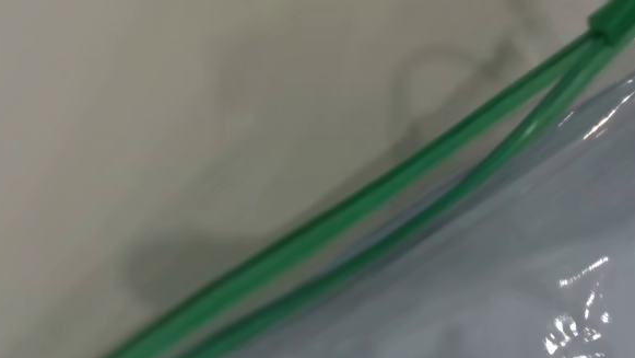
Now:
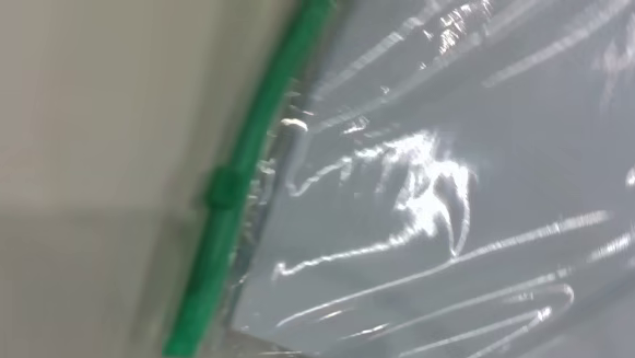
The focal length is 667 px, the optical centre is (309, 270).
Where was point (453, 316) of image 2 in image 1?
out of view
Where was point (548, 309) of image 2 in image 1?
out of view
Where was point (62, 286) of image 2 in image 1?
out of view
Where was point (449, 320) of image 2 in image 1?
out of view
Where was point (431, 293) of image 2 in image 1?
out of view
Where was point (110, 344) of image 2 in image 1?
out of view
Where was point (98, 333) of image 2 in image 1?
out of view
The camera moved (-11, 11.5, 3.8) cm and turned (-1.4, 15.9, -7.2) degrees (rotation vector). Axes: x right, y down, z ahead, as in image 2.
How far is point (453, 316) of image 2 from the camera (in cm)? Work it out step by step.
In image 1: out of view, so can't triangulate
Depth: about 22.9 cm
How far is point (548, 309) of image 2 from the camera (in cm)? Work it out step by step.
In image 1: out of view, so can't triangulate
Depth: about 24.4 cm
